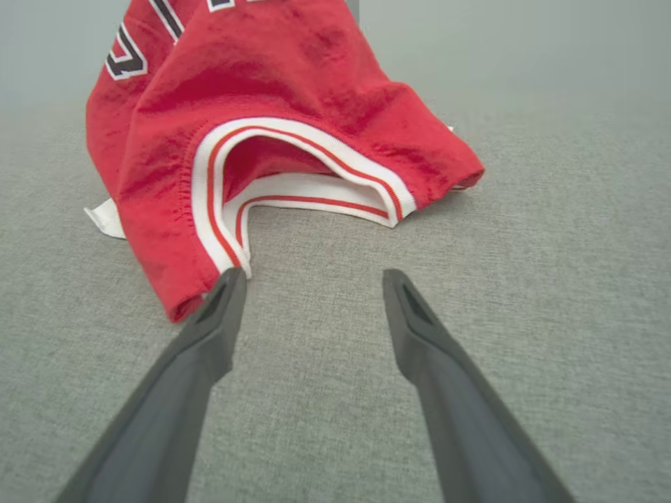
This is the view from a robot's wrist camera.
- camera-nearest of the surface at (258, 440) and the surface at (585, 188): The surface at (258, 440)
- more remote of the garment at (274, 119) and the surface at (142, 261): The garment at (274, 119)
- the surface at (66, 350) camera range: 15.5 cm
- the garment at (274, 119) / the surface at (221, 45) distance: 4.2 cm
- straight-line distance the surface at (258, 440) to the surface at (585, 188): 23.0 cm
- the surface at (221, 45) range from camera: 16.2 cm
